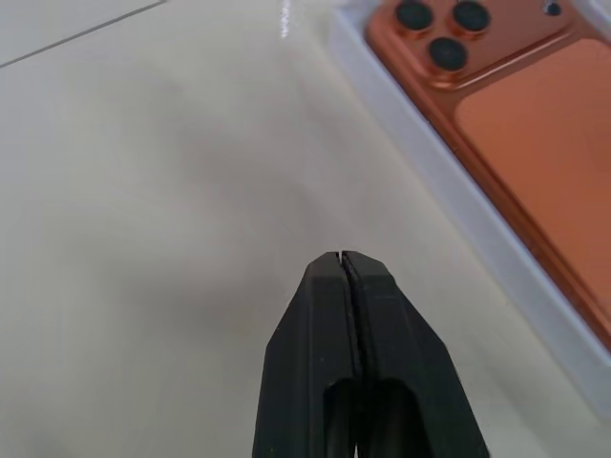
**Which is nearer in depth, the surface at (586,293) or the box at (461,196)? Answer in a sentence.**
The surface at (586,293) and the box at (461,196) differ in depth, and the closer of them is the surface at (586,293).

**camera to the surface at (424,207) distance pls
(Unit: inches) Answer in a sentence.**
The depth of the surface at (424,207) is 5.5 inches.

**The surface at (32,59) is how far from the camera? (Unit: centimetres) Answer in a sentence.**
From the lens, the surface at (32,59) is about 14.3 centimetres away.

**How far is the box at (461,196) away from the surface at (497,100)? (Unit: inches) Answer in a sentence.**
The segment joining the box at (461,196) and the surface at (497,100) has a length of 1.4 inches.

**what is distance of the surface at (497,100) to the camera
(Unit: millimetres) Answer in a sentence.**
The distance between the lens and the surface at (497,100) is 126 millimetres.

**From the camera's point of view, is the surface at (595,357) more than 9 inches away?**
No.

